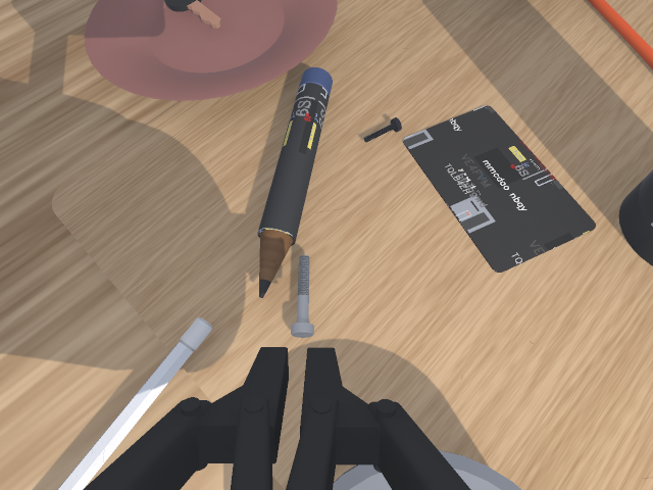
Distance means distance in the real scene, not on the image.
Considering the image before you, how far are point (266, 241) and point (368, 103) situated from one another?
0.11 metres

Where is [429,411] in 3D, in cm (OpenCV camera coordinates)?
(3.9, 6.3, 15.7)

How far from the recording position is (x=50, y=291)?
0.632 ft

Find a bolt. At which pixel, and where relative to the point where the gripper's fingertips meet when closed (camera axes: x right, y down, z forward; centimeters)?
[303,301], offset (-0.1, -1.2, 4.8)

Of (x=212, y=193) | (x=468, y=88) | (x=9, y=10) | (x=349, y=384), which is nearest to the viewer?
(x=349, y=384)

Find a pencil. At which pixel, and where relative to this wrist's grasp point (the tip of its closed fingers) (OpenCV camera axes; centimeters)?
(137, 406), offset (-6.4, 2.6, 3.2)

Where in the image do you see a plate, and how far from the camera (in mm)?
(200, 50), 257 mm

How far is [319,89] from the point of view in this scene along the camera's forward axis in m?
0.22

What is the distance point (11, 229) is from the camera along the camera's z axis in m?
0.21

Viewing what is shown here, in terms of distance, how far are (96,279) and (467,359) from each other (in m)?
0.17

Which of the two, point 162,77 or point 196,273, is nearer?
point 196,273

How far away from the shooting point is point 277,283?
0.608 feet

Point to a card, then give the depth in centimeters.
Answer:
(497,188), 20.0 centimeters

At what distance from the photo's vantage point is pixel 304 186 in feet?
0.64

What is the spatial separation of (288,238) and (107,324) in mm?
89

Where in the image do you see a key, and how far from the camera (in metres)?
(196, 9), 0.268 metres

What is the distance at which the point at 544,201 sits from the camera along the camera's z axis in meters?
0.20

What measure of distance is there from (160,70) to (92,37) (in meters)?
0.05

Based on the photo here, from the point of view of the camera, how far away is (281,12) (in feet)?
0.88

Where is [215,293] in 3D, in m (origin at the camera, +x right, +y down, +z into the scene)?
(-0.050, 0.022, 0.185)

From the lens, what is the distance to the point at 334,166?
0.700ft

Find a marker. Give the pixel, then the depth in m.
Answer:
(293, 174), 0.192 m
